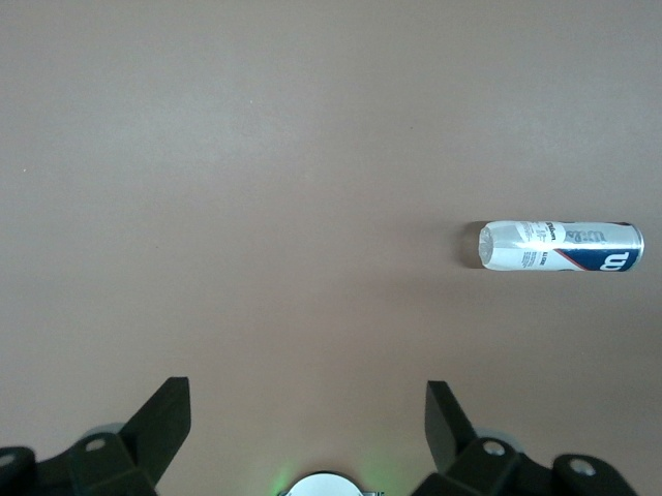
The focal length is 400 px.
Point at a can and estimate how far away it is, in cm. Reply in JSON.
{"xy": [511, 245], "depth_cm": 57.1}
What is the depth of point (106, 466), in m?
0.096
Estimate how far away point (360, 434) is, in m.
0.709
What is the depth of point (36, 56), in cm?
58.5
